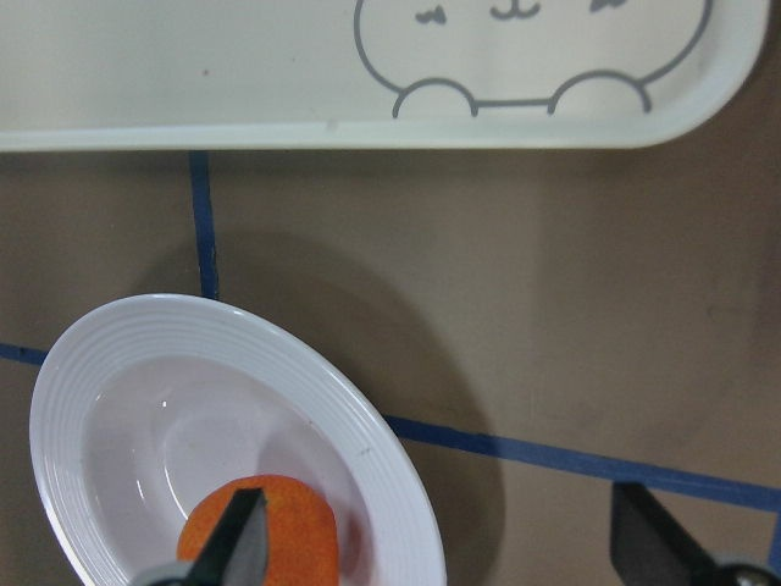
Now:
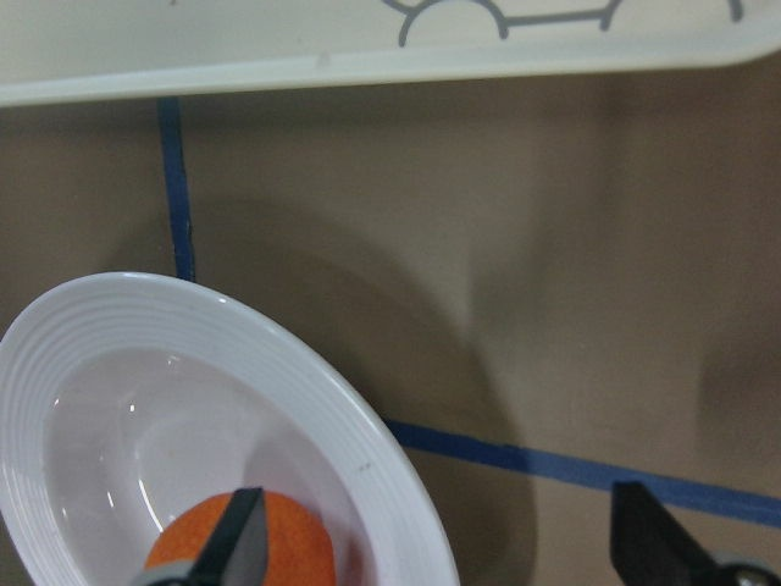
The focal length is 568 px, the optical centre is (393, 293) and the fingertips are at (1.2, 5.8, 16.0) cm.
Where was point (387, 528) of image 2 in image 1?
[383, 500]
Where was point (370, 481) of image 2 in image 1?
[369, 463]
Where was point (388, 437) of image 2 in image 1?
[385, 427]
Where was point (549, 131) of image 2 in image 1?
[510, 187]
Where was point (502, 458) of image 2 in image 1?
[476, 444]
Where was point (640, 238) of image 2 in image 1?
[581, 270]
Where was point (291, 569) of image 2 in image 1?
[303, 536]
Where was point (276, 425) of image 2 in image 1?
[287, 418]
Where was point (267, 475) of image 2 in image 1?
[279, 462]
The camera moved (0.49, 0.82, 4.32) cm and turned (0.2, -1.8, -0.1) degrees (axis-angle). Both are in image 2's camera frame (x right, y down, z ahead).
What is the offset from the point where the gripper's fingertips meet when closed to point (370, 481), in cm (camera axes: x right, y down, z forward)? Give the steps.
In image 1: (369, 463)
Lens distortion: small
Without the rotation = (369, 463) rotated by (-0.2, 1.8, 0.1) degrees = (387, 465)
Disparity in x = 387 − 370 = 17 px
Pixels from centre = 387 − 393 = -6 px
Depth = (focal length × move right − pixels from centre × move ahead) / disparity = (568 × 0.49 − (-6) × 4.32) / 17 = (278.32 − (-25.92)) / 17 = 304.24 / 17 = 17.9 cm
Right of the camera = (x − centre x) × depth / focal length = (370 − 393) × 17.9 / 568 = -0.7 cm
Down from the camera = (y − centre y) × depth / focal length = (481 − 293) × 17.9 / 568 = 5.9 cm
Offset = (right, down, depth) − fingertips = (-0.7, 5.9, 17.9) − (1.2, 5.8, 16.0) = (-1.9, 0.1, 1.9) cm
Between the fingers? no
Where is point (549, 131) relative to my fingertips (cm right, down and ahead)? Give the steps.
In image 1: (510, 187)
Lens distortion: small
Without the rotation = (510, 187) rotated by (-0.2, 1.8, 0.1) degrees = (529, 189)
Disparity in y = 189 − 131 = 58 px
Pixels from centre = 189 − 293 = -104 px
Depth = (focal length × move down − pixels from centre × move ahead) / disparity = (568 × 0.82 − (-104) × 4.32) / 58 = (465.76 − (-449.28)) / 58 = 915.04 / 58 = 15.8 cm
Right of the camera = (x − centre x) × depth / focal length = (549 − 393) × 15.8 / 568 = 4.3 cm
Down from the camera = (y − centre y) × depth / focal length = (131 − 293) × 15.8 / 568 = -4.5 cm
Offset = (right, down, depth) − fingertips = (4.3, -4.5, 15.8) − (1.2, 5.8, 16.0) = (3.1, -10.3, -0.2) cm
Between the fingers? no
